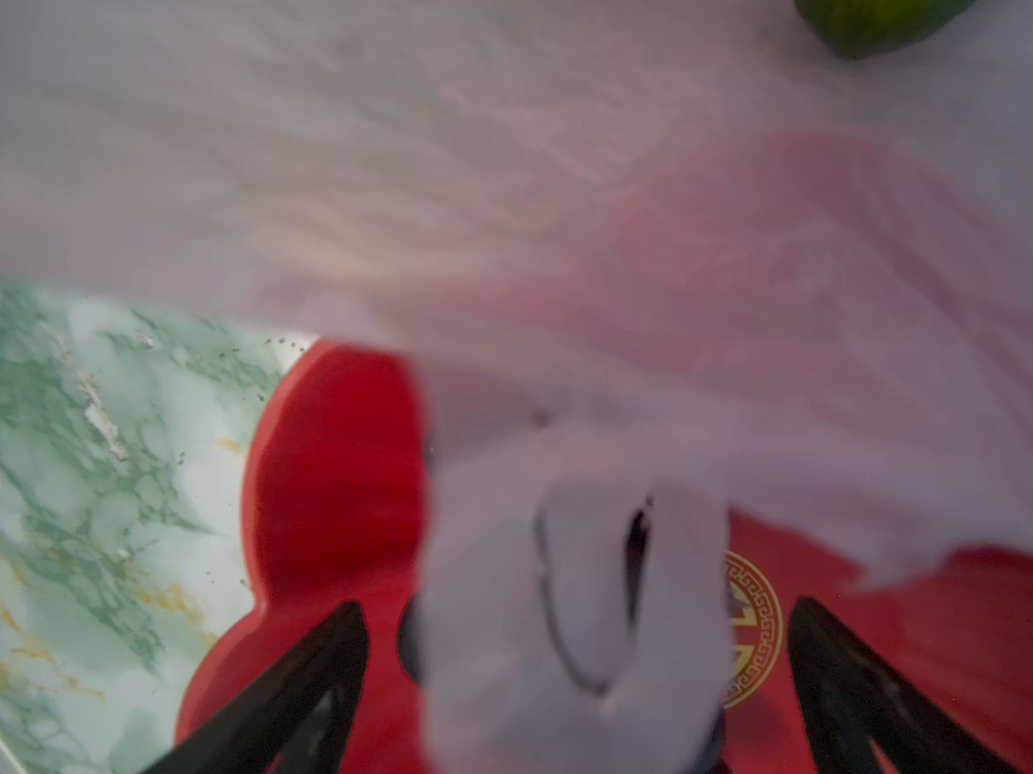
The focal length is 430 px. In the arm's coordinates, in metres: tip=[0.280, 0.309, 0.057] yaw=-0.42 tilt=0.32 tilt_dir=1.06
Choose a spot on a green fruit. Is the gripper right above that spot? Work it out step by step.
Green fruit: pixel (861, 28)
Spot straight below the gripper: (563, 519)
Error right in the picture ~ 0.069 m
Error up in the picture ~ 0.126 m
Picture right, in the arm's axes = (cos(yaw), sin(yaw)) = (cos(-0.42), sin(-0.42)) = (0.913, -0.408)
Picture up, in the arm's axes = (-sin(yaw), cos(yaw)) = (0.408, 0.913)
Move = error right * picture right + error up * picture up = 0.069 * (0.913, -0.408) + 0.126 * (0.408, 0.913) = (0.114, 0.087) m
Goal = tip + move = (0.280, 0.309) + (0.114, 0.087) = (0.394, 0.396) m
Distance to move = sqrt(0.114**2 + 0.087**2) = 0.143 m
Lined up (within 0.02 m)? 0.143 >= 0.02, so no
